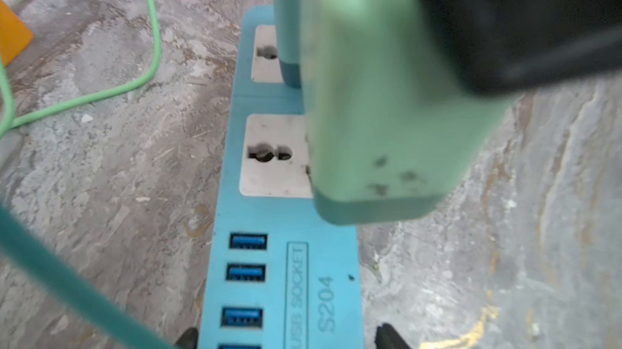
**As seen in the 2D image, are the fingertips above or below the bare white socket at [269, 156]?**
below

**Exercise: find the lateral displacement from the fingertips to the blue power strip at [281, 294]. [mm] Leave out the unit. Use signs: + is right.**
-2

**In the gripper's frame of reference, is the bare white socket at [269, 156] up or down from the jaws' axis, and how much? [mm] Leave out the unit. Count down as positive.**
-46

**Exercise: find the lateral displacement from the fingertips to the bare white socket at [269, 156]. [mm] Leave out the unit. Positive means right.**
-7

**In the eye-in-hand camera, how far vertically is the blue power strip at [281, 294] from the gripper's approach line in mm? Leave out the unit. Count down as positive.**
-20

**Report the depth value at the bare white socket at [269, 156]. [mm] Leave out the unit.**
106

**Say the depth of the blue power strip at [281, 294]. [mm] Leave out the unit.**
85

